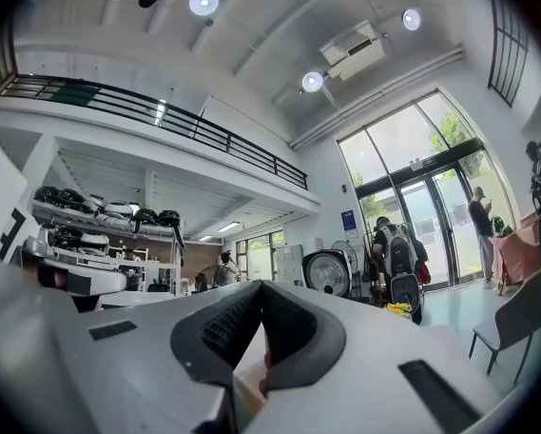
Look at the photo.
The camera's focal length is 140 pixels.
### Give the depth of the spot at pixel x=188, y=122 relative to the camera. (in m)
That's 2.04 m.

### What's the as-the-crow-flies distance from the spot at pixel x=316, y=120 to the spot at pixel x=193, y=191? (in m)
That's roughly 4.29 m.

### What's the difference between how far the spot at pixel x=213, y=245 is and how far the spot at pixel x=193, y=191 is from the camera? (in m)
3.70 m.

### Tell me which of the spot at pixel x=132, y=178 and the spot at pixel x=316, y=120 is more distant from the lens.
It would be the spot at pixel x=316, y=120.

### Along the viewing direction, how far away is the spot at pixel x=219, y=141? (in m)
About 2.42 m from the camera.

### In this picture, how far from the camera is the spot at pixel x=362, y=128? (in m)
It's about 3.34 m away.

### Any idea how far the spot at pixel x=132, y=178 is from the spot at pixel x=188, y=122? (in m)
That's roughly 1.45 m.

